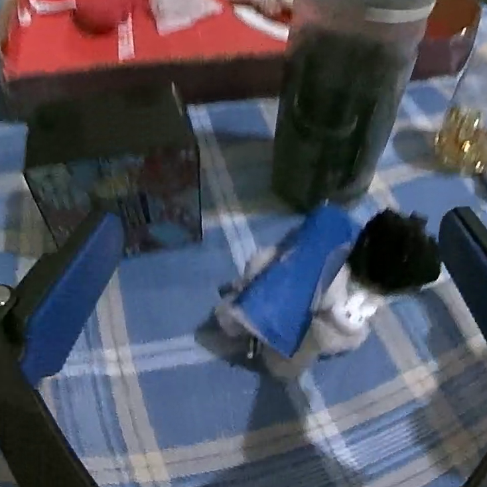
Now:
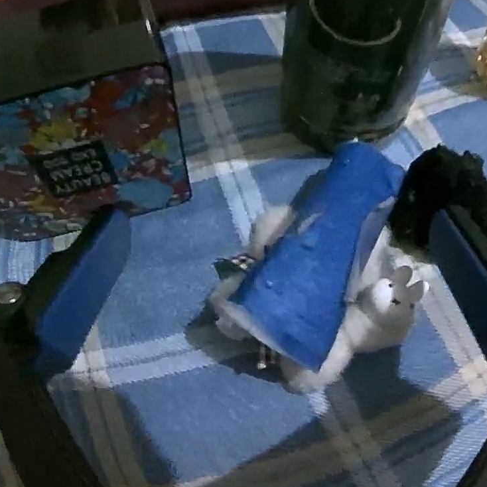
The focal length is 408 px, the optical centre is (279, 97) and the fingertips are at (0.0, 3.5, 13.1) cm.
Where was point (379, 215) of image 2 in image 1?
[340, 255]
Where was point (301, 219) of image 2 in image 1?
[282, 254]
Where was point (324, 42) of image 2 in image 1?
[303, 130]
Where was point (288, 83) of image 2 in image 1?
[278, 159]
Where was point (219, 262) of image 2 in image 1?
[222, 285]
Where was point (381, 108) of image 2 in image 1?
[346, 180]
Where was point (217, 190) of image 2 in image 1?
[221, 235]
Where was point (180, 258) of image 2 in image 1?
[193, 282]
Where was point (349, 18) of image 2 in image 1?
[322, 114]
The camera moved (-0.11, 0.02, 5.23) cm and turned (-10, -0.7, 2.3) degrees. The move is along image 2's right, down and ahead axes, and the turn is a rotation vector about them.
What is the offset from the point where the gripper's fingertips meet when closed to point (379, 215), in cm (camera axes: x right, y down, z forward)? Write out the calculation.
Match in image 1: (340, 255)
Lens distortion: too large to triangulate
Depth: about 11.8 cm
Right of the camera: about 3.0 cm
Down from the camera: about 3.6 cm
Offset = (right, down, depth) - fingertips = (3.0, 3.6, 11.8) - (0.0, 3.5, 13.1) = (3.0, 0.1, -1.3) cm
Would the fingertips close on that exact spot? maybe
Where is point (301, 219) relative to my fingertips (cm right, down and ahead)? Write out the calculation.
Match in image 1: (282, 254)
Lens distortion: too large to triangulate
Depth: about 11.1 cm
Right of the camera = (x - centre x) * depth / focal length = (301 - 279) * 11.1 / 408 = 0.6 cm
Down from the camera = (y - centre y) * depth / focal length = (219 - 97) * 11.1 / 408 = 3.3 cm
Offset = (right, down, depth) - fingertips = (0.6, 3.3, 11.1) - (0.0, 3.5, 13.1) = (0.6, -0.2, -2.0) cm
Would the fingertips close on that exact spot? yes
